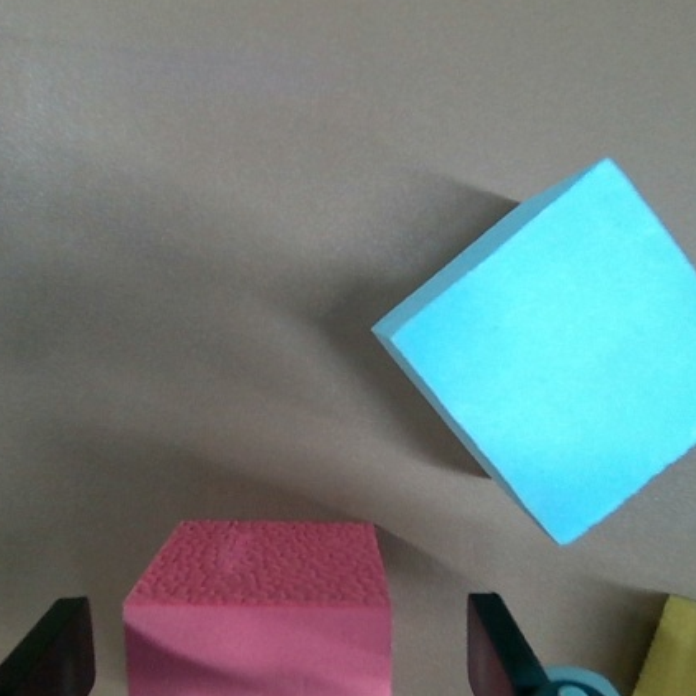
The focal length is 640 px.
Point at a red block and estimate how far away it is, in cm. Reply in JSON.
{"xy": [256, 644], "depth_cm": 13.8}
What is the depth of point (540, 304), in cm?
13.3
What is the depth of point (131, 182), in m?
0.189
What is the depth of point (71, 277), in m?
0.191
